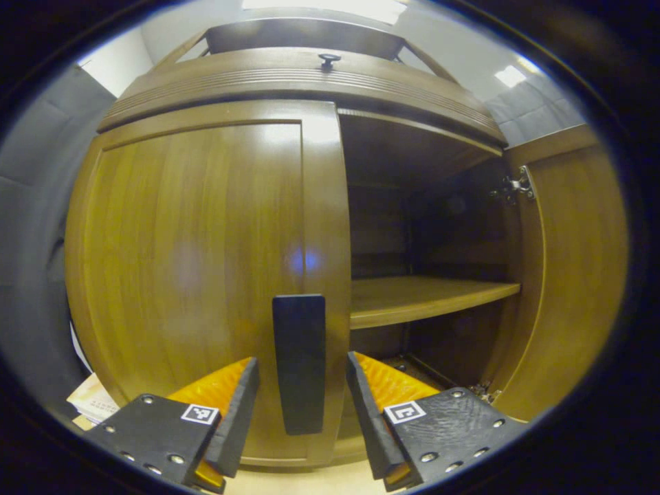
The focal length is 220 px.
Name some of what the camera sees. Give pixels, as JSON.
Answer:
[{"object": "black bar handle", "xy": [299, 363]}]

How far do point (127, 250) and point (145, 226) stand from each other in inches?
0.57

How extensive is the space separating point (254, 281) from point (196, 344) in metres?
0.038

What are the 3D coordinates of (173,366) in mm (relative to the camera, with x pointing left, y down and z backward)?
(63, 57, -61)

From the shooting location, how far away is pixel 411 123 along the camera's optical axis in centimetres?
9.1

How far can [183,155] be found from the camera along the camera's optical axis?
0.213 feet

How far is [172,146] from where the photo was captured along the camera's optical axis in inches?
2.51

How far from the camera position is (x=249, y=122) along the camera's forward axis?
70 millimetres

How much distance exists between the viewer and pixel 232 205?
0.069 metres

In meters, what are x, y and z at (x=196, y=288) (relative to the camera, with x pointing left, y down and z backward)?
(0.046, 0.016, -0.066)

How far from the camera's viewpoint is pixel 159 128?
0.061 metres

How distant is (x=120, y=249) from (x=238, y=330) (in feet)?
0.203

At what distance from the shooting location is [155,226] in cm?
6.2

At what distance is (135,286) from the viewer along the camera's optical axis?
6.0cm

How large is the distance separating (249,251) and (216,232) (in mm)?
14
